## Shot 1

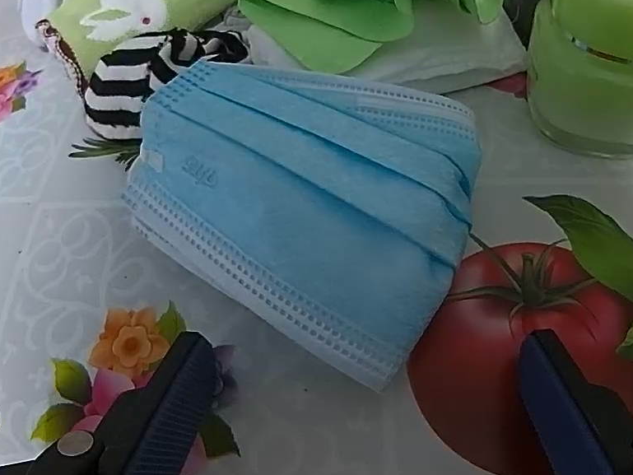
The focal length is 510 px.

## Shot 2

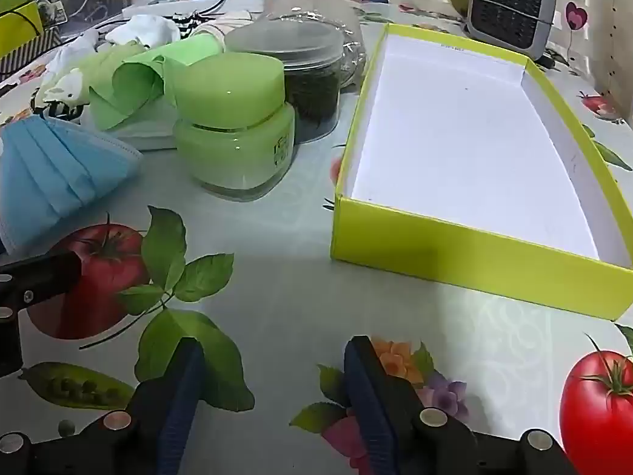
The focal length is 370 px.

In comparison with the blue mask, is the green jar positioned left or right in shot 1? Right
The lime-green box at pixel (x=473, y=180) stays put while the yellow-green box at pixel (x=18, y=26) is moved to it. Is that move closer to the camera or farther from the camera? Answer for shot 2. Closer
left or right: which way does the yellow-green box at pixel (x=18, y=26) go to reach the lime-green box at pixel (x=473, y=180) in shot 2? Right
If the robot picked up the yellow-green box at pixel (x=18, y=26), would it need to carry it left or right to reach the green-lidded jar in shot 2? Right
